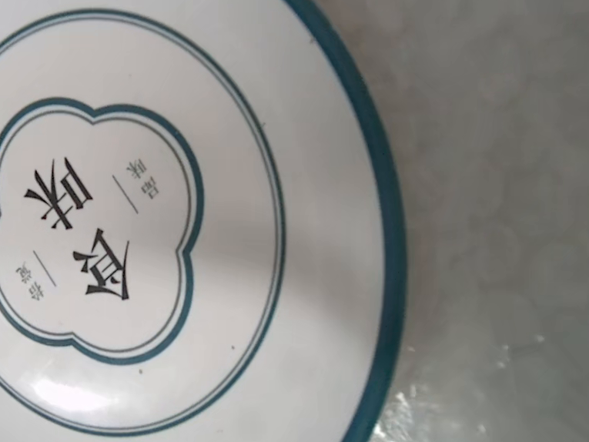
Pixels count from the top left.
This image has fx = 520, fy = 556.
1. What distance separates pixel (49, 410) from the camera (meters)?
~0.161 m
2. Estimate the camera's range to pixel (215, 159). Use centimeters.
~13.9 cm
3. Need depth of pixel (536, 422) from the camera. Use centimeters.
~13.5 cm
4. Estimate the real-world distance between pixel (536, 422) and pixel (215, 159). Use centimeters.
~9.2 cm
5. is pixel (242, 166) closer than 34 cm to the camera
yep
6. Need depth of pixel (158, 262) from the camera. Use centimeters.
~14.6 cm
